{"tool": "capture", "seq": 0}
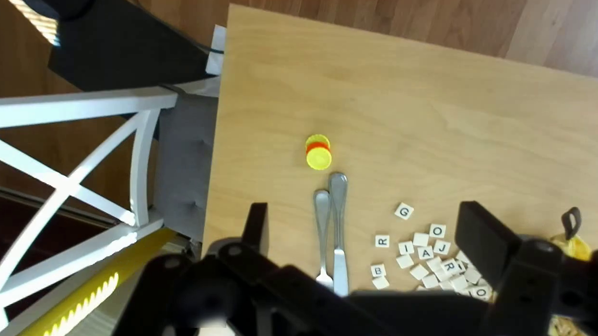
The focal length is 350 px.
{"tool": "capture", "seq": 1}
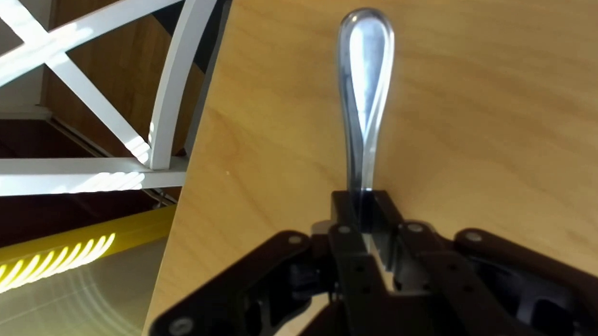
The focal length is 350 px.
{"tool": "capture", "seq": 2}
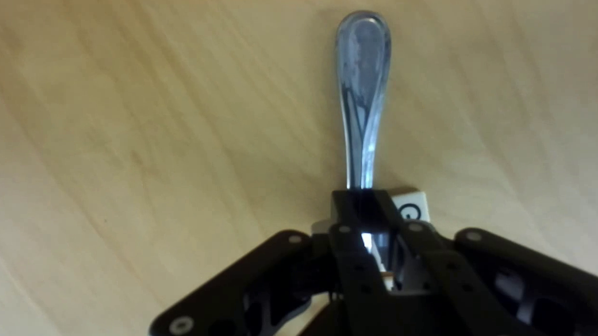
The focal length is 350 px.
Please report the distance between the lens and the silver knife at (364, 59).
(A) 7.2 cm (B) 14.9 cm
(B) 14.9 cm
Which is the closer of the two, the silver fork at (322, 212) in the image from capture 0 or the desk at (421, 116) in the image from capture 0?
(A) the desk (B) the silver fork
(A) the desk
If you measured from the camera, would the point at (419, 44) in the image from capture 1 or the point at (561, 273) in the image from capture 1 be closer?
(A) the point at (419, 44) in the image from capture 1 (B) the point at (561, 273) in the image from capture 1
(B) the point at (561, 273) in the image from capture 1
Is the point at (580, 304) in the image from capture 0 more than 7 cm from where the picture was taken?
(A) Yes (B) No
(A) Yes
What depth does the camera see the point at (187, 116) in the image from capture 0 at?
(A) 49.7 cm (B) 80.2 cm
(B) 80.2 cm
